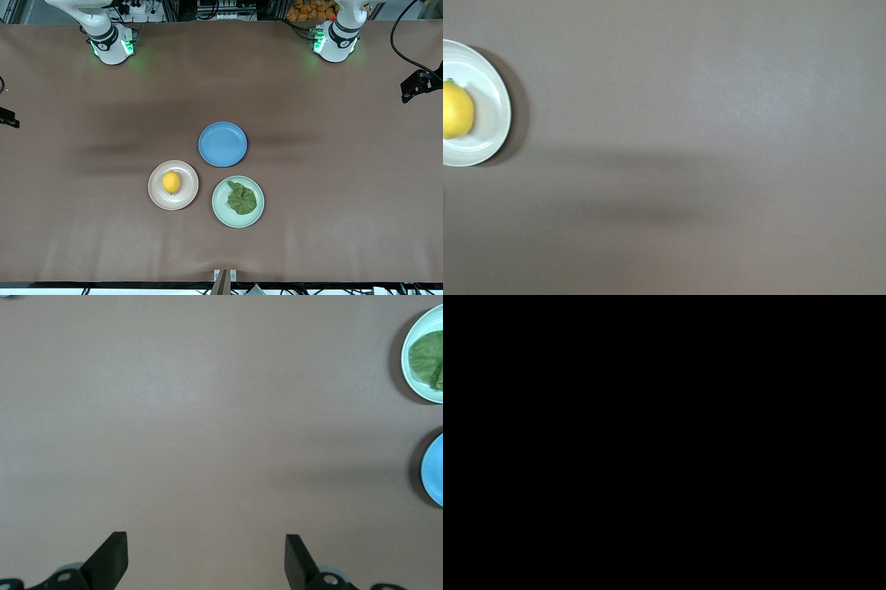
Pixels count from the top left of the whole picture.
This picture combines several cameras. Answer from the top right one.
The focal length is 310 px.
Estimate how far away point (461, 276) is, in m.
0.59
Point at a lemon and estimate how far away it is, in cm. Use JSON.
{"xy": [453, 110], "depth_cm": 46.5}
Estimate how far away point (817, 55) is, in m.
0.48
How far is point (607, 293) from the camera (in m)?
0.58
